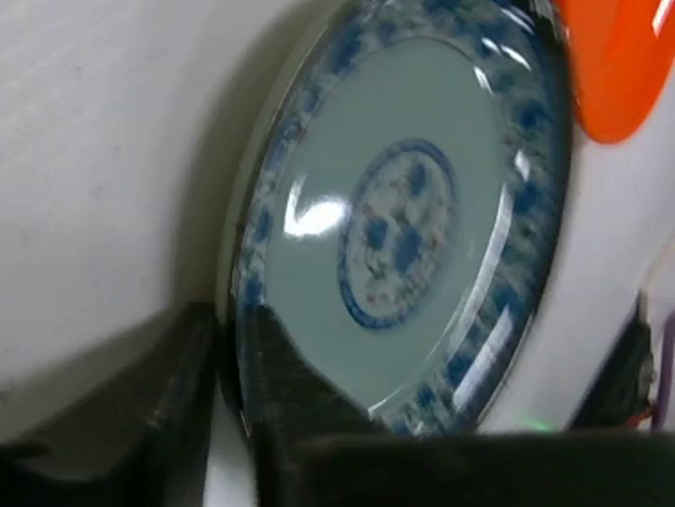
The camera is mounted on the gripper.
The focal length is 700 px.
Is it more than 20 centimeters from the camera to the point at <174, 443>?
no
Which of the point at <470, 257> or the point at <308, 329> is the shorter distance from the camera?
the point at <308, 329>
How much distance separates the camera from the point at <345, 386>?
18.8 centimeters
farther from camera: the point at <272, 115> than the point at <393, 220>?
no
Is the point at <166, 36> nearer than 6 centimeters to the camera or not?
no
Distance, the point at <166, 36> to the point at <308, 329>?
7.7 centimeters
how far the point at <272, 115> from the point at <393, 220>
6.0 centimeters
